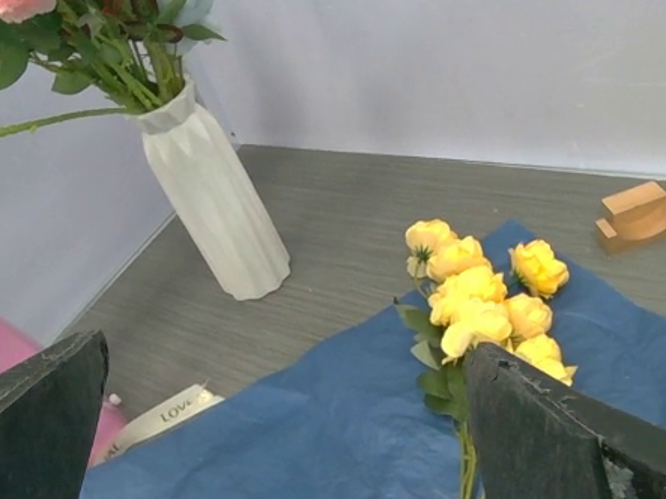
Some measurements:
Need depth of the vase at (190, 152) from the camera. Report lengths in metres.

Somewhere near 0.593 metres.

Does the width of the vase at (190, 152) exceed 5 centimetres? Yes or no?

Yes

